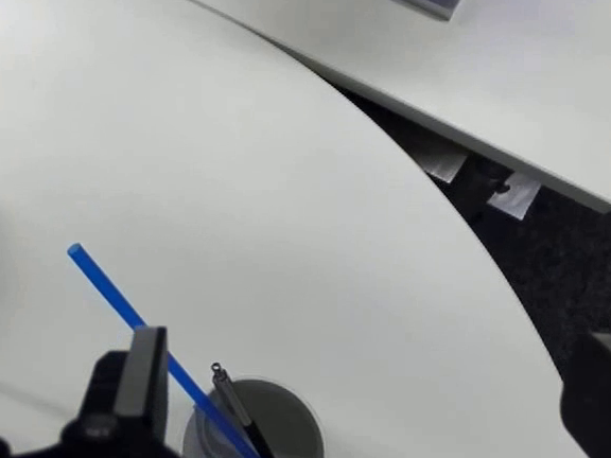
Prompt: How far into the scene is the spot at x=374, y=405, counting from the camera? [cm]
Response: roughly 53.0 centimetres

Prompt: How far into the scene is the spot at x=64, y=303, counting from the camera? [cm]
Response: roughly 54.9 centimetres

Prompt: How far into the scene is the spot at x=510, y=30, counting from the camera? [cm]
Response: roughly 59.9 centimetres

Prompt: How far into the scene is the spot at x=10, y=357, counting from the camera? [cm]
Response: roughly 53.9 centimetres

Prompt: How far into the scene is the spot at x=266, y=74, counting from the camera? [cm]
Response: roughly 58.8 centimetres

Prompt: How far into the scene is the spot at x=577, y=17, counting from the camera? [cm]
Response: roughly 60.1 centimetres

